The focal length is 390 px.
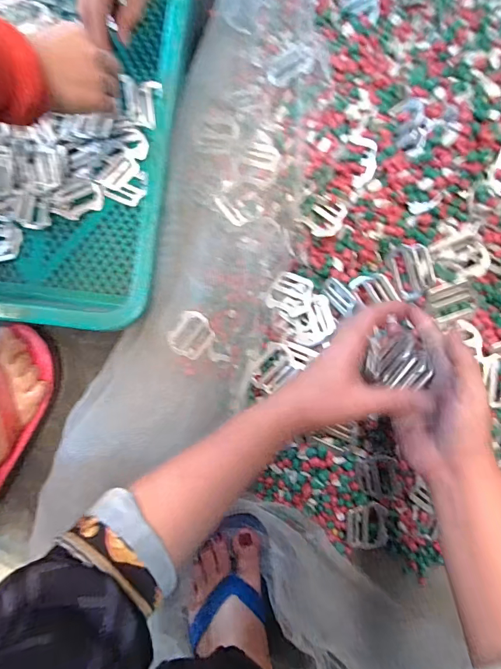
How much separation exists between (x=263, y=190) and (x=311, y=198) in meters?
0.06

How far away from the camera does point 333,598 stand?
440 millimetres

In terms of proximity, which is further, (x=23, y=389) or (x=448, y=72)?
(x=23, y=389)

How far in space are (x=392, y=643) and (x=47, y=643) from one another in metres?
0.41

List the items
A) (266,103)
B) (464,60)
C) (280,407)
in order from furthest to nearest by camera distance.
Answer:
(266,103) > (464,60) > (280,407)

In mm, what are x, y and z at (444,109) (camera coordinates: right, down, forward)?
(197, -227, 389)

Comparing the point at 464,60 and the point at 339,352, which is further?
the point at 464,60

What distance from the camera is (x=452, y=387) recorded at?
0.954 feet

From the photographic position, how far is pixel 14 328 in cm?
48.5

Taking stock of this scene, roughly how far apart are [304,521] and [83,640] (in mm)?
299

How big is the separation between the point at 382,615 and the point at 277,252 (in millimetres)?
439

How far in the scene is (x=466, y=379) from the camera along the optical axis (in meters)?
0.28

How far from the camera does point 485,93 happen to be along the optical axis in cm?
38.3

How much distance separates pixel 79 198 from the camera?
50.7 centimetres

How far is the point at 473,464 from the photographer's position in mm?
277

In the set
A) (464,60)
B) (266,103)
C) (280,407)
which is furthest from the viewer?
(266,103)

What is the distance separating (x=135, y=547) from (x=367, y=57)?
1.713 feet

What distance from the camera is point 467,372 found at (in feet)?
0.92

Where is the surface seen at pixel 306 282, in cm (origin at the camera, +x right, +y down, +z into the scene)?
(6.7, -6.1, 45.9)

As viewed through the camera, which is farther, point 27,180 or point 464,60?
point 27,180

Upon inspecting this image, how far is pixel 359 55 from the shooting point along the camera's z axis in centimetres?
43.6

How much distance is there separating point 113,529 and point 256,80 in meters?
0.52

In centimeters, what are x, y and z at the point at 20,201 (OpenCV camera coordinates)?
(-28.8, -16.7, 51.2)
